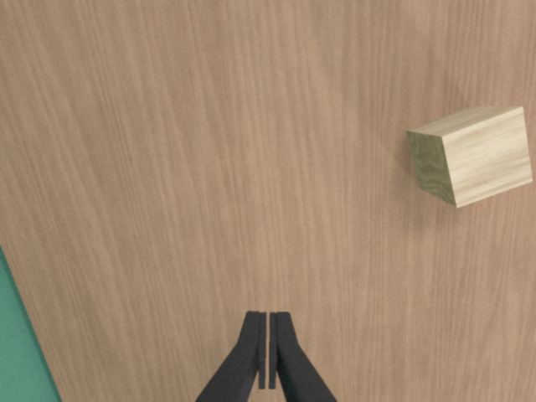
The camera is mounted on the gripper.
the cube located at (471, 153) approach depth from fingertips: 1.3 in
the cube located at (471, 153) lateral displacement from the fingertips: 3.3 in to the right
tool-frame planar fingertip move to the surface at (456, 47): 3.5 in to the right, 4.1 in up
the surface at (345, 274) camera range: 7.2 in
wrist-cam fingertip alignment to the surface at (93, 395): 4.6 in to the left, 4.2 in down
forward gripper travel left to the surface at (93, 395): 2.3 in
